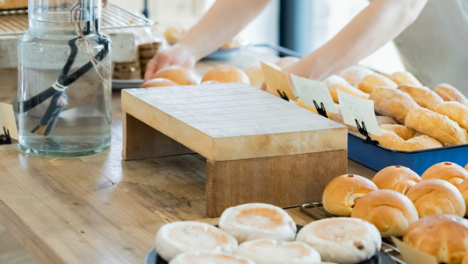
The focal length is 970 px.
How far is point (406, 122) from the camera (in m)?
1.478
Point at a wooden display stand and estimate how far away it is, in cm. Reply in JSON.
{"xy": [238, 142], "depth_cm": 125.7}
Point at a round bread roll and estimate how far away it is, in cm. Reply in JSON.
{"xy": [342, 239], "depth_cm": 109.3}
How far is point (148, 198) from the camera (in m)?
1.343
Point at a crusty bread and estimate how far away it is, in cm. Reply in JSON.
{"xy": [386, 211], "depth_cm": 115.8}
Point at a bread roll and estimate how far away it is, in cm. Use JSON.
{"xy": [191, 239], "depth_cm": 109.1}
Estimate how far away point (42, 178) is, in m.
1.413
